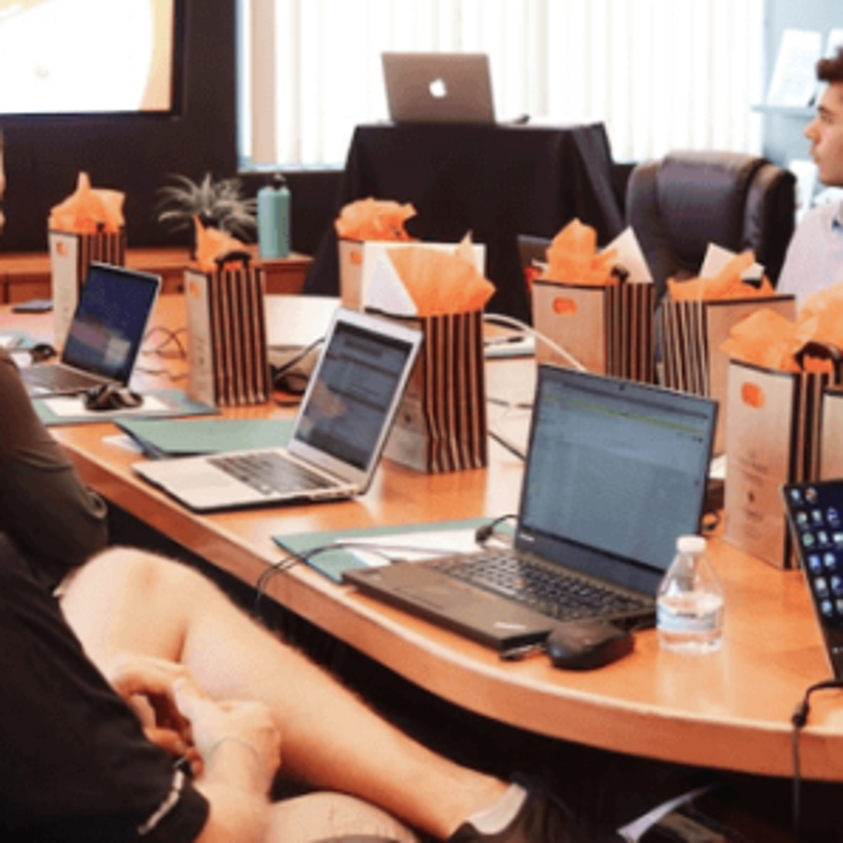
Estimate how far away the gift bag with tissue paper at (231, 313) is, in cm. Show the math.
Opposite edges: (216, 228), (225, 409)
True span ≈ 29.7 cm
Span in pixels = √((225 − 216)² + (409 − 228)²) = 181 px
Focal length ≈ 1860 px
Distance = focal length × true span ÷ span in pixels = 1860 × 29.7 ÷ 181 = 305.2 cm
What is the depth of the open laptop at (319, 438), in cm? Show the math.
Opposite edges: (188, 509), (420, 331)
True span ≈ 40.0 cm
Span in pixels = √((420 − 188)² + (509 − 331)²) = 292 px
Distance = focal length × true span ÷ span in pixels = 1860 × 40.0 ÷ 292 = 254.8 cm
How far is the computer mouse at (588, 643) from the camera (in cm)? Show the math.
Opposite edges: (544, 646), (633, 646)
True span ≈ 8.4 cm
Span in pixels = 633 − 544 = 89 px
Distance = focal length × true span ÷ span in pixels = 1860 × 8.4 ÷ 89 = 175.6 cm
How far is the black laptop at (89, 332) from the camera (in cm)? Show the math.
Opposite edges: (113, 265), (69, 396)
True span ≈ 24.7 cm
Span in pixels = √((113 − 69)² + (396 − 265)²) = 138 px
Distance = focal length × true span ÷ span in pixels = 1860 × 24.7 ÷ 138 = 332.9 cm
